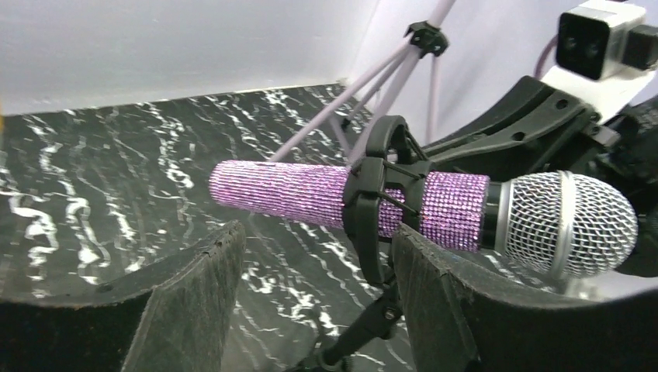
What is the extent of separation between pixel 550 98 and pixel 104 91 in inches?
23.37

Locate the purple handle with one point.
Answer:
(295,190)

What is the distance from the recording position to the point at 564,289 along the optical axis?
666 mm

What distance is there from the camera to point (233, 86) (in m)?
0.69

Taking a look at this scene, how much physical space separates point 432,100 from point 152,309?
49.2 centimetres

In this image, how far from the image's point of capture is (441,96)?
0.78 meters

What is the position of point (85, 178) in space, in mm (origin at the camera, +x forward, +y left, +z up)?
(424, 303, 14)

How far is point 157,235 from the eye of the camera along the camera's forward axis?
40.9 centimetres

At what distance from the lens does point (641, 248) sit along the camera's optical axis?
0.880 feet

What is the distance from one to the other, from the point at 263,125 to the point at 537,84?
495mm

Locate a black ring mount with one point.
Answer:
(373,203)

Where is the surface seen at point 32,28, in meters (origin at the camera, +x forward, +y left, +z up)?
(0.421, 0.369, 0.205)

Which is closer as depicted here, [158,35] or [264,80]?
[158,35]

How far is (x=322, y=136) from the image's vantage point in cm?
70.2

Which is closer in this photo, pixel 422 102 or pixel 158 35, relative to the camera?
pixel 158 35

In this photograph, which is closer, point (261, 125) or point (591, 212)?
point (591, 212)

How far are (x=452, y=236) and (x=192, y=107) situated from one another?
55.9 cm

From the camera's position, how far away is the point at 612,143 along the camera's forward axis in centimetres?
20.9

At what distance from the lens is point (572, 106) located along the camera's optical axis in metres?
0.21
